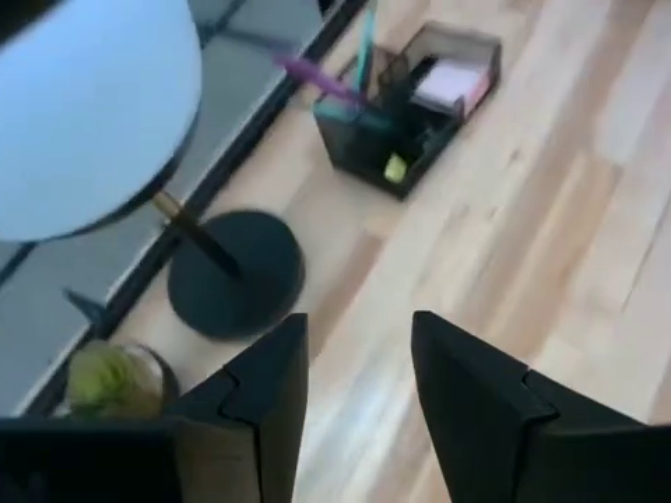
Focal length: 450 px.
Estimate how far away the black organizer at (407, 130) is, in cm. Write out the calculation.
Actual size ≈ 21.2 cm
Opposite edges: (344, 169), (459, 31)
Size in pixels = sqrt((459 - 344)^2 + (169 - 31)^2) = 180 px
Distance = focal length * actual size / size in pixels = 450 * 21.2 / 180 = 53.0 cm
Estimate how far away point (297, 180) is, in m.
0.546
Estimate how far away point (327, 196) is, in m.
0.526
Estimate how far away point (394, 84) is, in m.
0.522
